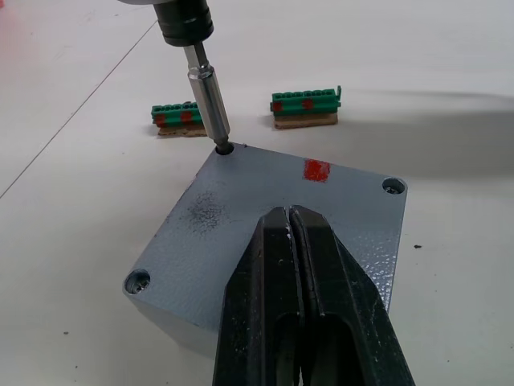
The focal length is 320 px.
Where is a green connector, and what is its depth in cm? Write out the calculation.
Position in the image: (318, 100)
Opposite edges: (270, 106), (340, 99)
Span in the image = √((340 - 270)² + (106 - 99)²) = 70 px
Actual span ≈ 4.9 cm
Depth = focal length · actual span / span in the image = 320 · 4.9 / 70 = 22.4 cm
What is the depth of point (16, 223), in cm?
19.3
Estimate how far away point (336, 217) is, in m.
0.105
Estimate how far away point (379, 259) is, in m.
0.095
